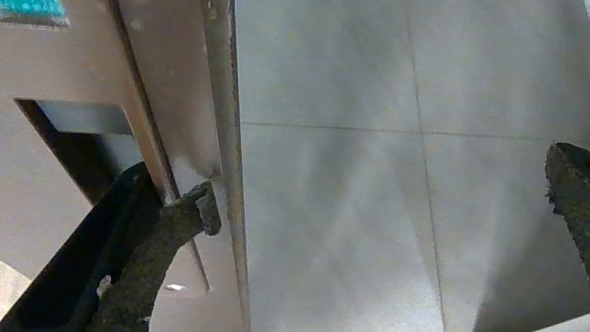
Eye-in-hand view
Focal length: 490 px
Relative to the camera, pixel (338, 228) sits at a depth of 4 feet.
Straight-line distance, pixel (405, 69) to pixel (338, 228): 2 feet.
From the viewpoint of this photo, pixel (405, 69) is 5 feet away.
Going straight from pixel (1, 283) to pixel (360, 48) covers 4 feet.
